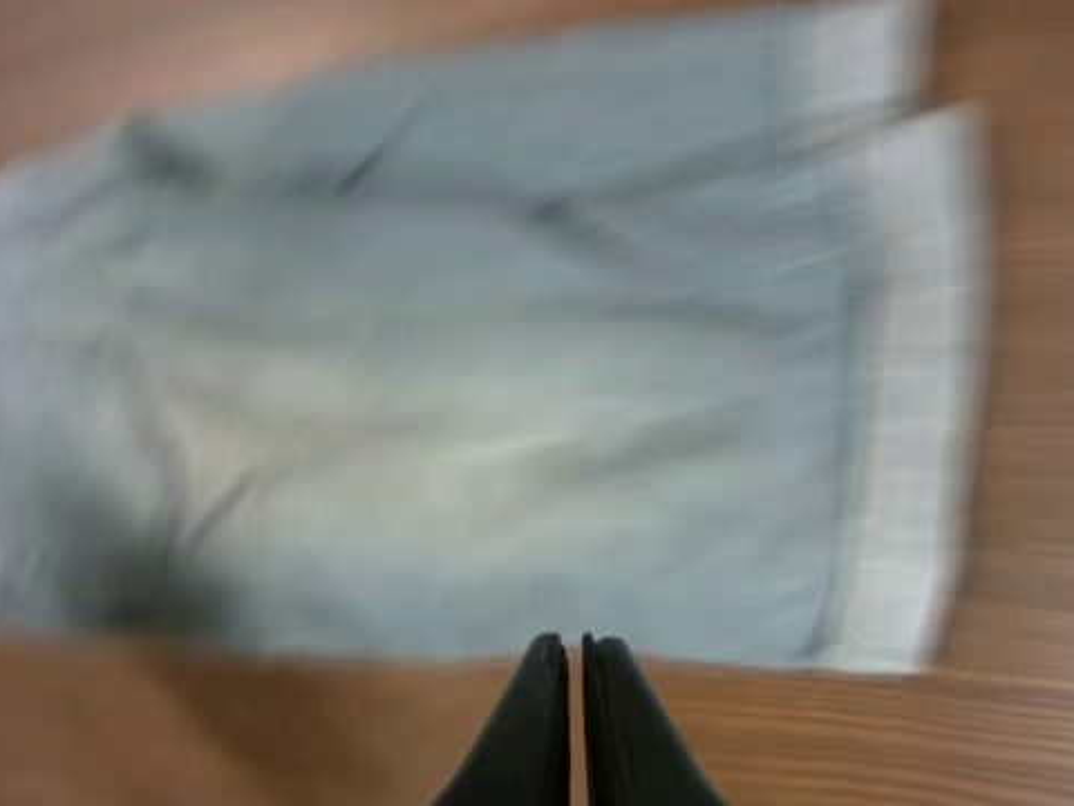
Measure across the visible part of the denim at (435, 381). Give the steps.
True span ≈ 26.0 cm
Opposite edges: (435, 57), (435, 659)
Apparent span = 659 − 57 = 602 px
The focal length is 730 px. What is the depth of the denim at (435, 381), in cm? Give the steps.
Depth = focal length × true span / apparent span = 730 × 26.0 / 602 = 31.5 cm
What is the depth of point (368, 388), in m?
0.316
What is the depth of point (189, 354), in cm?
34.1
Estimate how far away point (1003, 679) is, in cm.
26.6
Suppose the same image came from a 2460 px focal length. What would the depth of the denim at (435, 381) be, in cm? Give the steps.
Depth = focal length × true span / apparent span = 2460 × 26.0 / 602 = 106.2 cm
